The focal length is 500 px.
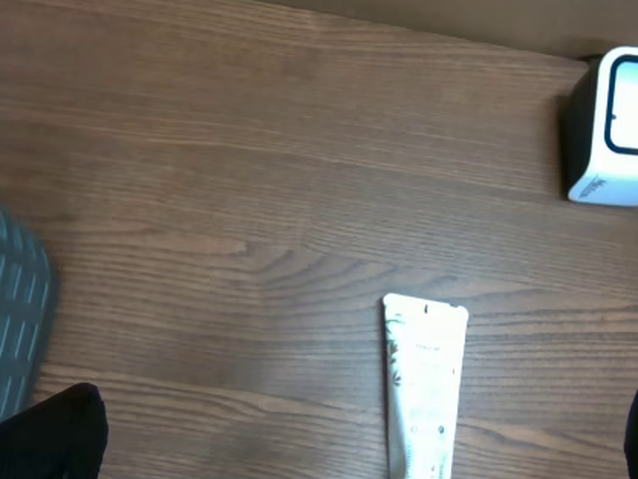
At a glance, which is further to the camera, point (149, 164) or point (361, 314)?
point (149, 164)

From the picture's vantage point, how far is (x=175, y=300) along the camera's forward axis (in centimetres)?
42.6

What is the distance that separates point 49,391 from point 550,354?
412 millimetres

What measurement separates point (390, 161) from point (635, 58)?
9.00 inches

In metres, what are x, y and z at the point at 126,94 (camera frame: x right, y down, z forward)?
(-0.180, -0.137, 0.481)

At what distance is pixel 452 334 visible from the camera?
1.354ft

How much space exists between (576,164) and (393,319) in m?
0.22

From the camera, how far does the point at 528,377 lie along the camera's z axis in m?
0.41

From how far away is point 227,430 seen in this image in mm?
397

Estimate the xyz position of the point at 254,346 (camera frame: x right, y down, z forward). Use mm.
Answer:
(-52, 88, 416)

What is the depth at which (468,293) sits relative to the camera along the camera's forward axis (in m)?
0.43

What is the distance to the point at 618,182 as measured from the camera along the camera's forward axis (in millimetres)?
419

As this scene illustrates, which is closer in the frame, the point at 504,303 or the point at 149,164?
the point at 504,303

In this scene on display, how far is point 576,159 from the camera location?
0.44m

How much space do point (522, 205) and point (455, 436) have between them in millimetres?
219

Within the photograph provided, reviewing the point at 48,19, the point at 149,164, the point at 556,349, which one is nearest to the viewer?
the point at 556,349

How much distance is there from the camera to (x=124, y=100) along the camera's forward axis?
0.48m

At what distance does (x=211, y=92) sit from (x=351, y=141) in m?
0.14

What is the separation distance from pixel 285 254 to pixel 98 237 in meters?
0.16

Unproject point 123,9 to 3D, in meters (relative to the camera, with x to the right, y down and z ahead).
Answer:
(-0.194, -0.229, 0.508)

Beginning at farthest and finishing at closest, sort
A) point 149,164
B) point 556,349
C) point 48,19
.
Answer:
1. point 48,19
2. point 149,164
3. point 556,349

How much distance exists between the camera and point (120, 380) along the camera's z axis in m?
0.41

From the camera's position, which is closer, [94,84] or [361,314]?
[361,314]
